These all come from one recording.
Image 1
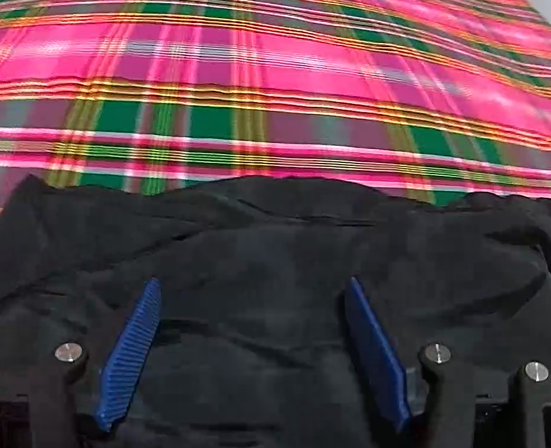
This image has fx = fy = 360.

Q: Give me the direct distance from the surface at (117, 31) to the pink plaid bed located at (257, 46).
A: About 0.154 m
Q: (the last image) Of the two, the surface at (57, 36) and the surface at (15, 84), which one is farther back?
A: The surface at (57, 36)
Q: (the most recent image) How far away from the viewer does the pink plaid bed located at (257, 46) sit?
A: About 0.346 m
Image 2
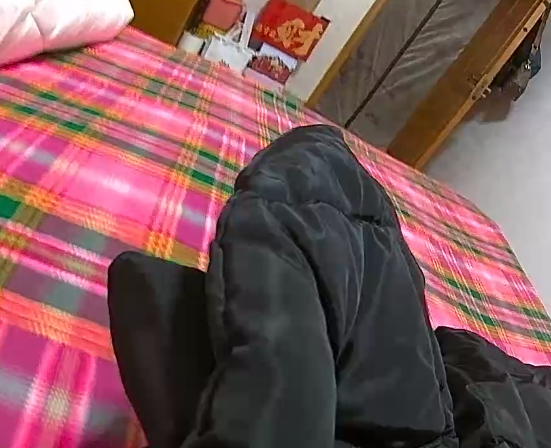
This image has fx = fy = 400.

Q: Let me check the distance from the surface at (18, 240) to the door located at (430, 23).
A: About 3.167 m
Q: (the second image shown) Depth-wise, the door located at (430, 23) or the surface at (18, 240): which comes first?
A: The surface at (18, 240)
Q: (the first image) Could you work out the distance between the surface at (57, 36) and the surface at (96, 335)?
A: About 0.373 m
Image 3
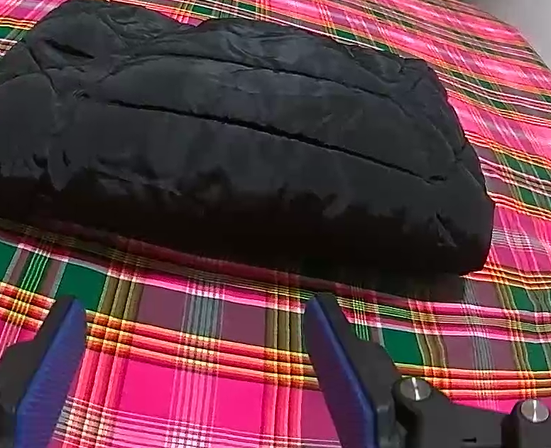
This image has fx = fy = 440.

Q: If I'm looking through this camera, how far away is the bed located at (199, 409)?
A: About 0.279 m
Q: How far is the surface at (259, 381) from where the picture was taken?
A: About 0.307 m
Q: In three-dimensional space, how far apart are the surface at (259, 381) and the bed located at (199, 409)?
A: About 0.050 m
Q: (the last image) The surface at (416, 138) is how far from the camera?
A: About 0.389 m
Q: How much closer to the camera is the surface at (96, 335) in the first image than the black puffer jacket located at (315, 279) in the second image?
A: 0.025 m
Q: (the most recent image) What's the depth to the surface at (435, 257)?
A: About 0.381 m
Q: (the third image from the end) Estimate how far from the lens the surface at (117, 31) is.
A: About 0.322 m
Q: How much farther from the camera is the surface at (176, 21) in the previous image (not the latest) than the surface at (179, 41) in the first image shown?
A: 1.647 m
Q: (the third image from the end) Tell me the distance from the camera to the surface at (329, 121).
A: About 0.298 m
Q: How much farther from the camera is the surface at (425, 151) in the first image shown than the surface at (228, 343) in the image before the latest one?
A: 0.218 m
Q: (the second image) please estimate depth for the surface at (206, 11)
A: About 2.142 m
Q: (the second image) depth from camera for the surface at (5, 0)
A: About 0.422 m
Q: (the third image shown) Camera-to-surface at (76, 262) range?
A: About 0.316 m
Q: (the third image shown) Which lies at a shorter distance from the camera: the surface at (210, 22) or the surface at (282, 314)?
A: The surface at (282, 314)
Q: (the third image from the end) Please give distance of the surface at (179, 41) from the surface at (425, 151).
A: About 0.266 m
